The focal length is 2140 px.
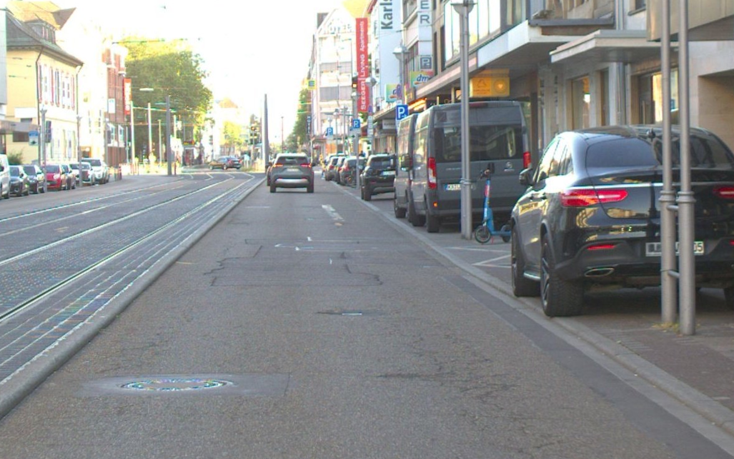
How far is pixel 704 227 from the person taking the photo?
16992mm

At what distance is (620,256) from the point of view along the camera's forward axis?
1874 centimetres

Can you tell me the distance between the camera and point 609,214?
61.9 feet

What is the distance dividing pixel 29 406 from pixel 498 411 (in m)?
2.83

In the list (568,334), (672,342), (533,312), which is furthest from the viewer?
(533,312)

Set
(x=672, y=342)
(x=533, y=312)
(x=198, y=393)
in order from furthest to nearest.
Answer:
1. (x=533, y=312)
2. (x=672, y=342)
3. (x=198, y=393)

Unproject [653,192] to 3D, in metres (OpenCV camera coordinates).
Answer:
(2.49, -0.32, 18.74)

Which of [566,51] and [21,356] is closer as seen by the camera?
[21,356]

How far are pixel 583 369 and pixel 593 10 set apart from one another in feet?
112

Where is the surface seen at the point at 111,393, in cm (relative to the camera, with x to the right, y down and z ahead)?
(-166, 105, 1386)

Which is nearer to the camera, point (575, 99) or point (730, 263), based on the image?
point (730, 263)

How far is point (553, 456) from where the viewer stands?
11.0 meters

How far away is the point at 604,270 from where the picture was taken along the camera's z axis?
1898 cm

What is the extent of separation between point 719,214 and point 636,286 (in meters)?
1.47

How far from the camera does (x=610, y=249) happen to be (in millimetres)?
18722

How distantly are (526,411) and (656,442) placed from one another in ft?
4.47

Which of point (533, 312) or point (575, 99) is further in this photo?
point (575, 99)

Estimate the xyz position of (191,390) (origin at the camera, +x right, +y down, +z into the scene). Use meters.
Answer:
(-1.15, 1.05, 13.99)

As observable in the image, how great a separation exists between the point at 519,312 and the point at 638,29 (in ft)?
73.2

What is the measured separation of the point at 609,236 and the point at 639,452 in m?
7.79

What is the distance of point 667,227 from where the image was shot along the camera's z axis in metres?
18.6

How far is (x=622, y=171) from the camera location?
748 inches

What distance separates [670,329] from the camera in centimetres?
1814
